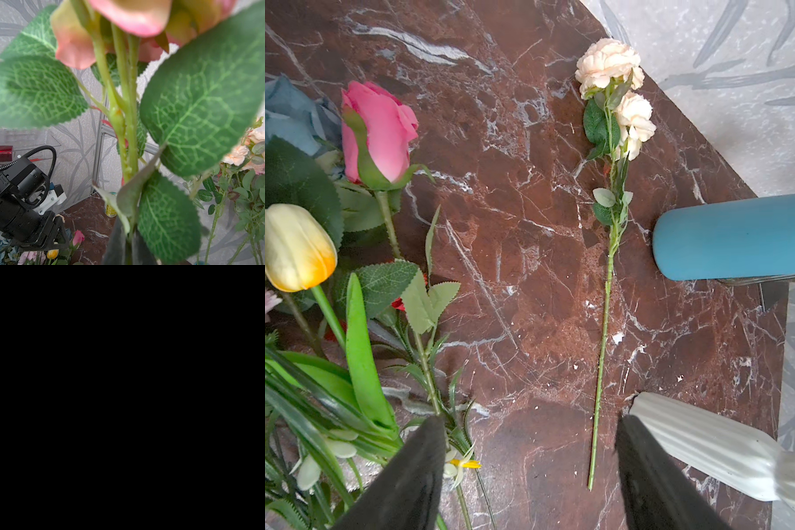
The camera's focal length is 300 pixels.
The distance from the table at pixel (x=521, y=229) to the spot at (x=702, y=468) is 12.4 inches.
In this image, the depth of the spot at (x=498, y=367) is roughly 11.9 inches.
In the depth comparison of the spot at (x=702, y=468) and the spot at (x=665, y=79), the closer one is the spot at (x=702, y=468).
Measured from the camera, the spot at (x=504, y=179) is 12.3 inches away.
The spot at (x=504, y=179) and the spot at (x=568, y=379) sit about 8.9 inches from each other.
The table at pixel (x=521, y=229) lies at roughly 12.7 inches from the camera.
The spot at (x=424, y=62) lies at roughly 10.8 inches from the camera.
